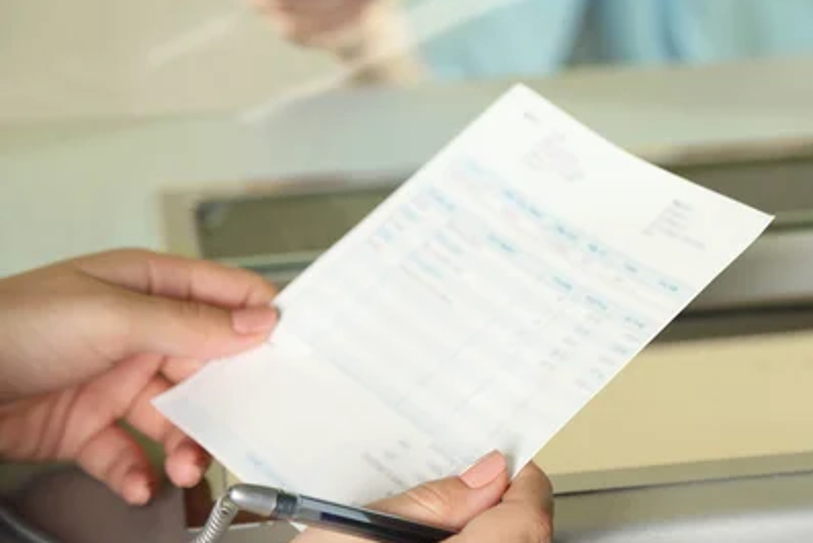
How much distance lies between the printed receipt seen at (463, 314) and the spot at pixel (375, 390), point to point? Tell me briefly.
Roughly 45 mm.
Can you measure the black pen seen at (406, 533) to the spot at pixel (365, 173)? Tell me briefly.
Close to 250 mm.
how far away is the spot at pixel (56, 13) from the spot at pixel (236, 351)
Tell me briefly.
About 220 mm apart.
How far is the black pen from me, looking through this camera? Answer in a sentence.
Its depth is about 671 mm.
